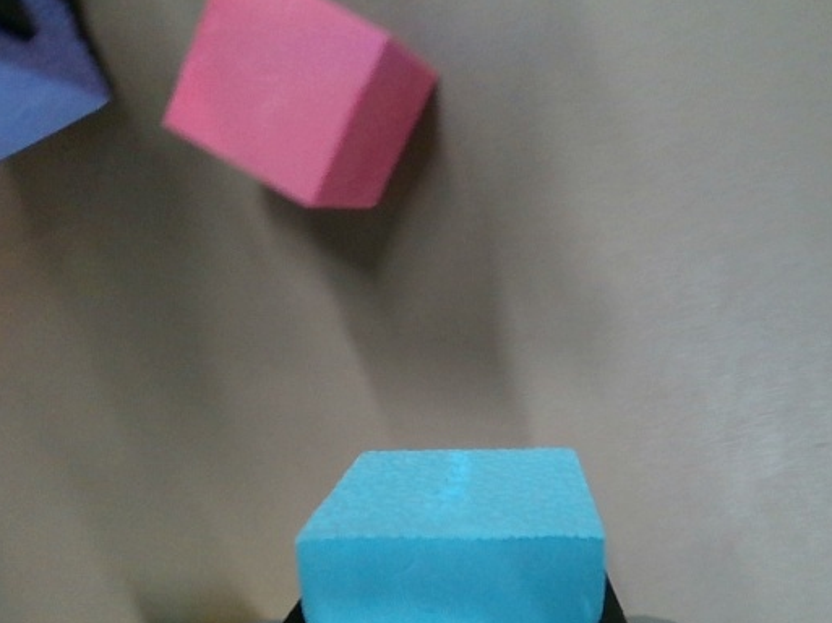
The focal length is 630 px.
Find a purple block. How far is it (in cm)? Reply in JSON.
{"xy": [42, 83], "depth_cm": 23.9}
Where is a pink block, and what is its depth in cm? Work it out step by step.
Pixel: (299, 91)
Opposite edges: (249, 172), (340, 7)
Size in the image = sqrt((340 - 249)^2 + (172 - 7)^2) = 188 px
Real size: about 6.0 cm
Depth = focal length * real size / size in the image = 630 * 6.0 / 188 = 20.1 cm
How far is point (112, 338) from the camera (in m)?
0.299
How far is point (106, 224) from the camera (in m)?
0.286
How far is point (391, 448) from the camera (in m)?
0.290
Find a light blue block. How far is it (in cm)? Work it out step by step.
Pixel: (450, 565)
Opposite edges: (302, 592), (602, 592)
Size in the image = 602 - 302 = 300 px
Real size: about 5.8 cm
Depth = focal length * real size / size in the image = 630 * 5.8 / 300 = 12.2 cm
